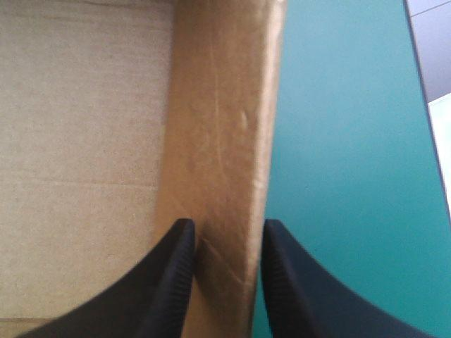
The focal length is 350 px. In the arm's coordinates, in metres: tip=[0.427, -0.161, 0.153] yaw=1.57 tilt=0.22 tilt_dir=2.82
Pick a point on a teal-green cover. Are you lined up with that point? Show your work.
Teal-green cover: at (356, 190)
Where the gripper would land: (228, 244)
Offset right in the image ≈ 0.078 m
Offset up in the image ≈ 0.001 m
Image right, in the arm's axes = (cos(yaw), sin(yaw)) = (cos(1.57), sin(1.57)) = (0.001, 1.000)
Image up, in the arm's axes = (-sin(yaw), cos(yaw)) = (-1.000, 0.001)
Move = offset right · image right + offset up · image up = 0.078 · (0.001, 1.000) + 0.001 · (-1.000, 0.001) = (-0.001, 0.078) m
Target = tip + move = (0.427, -0.161) + (-0.001, 0.078) = (0.426, -0.083) m
Length of the move = √((-0.001)² + 0.078²) = 0.078 m
Lined up (within 0.02 m)? 0.078 ≥ 0.02, so no
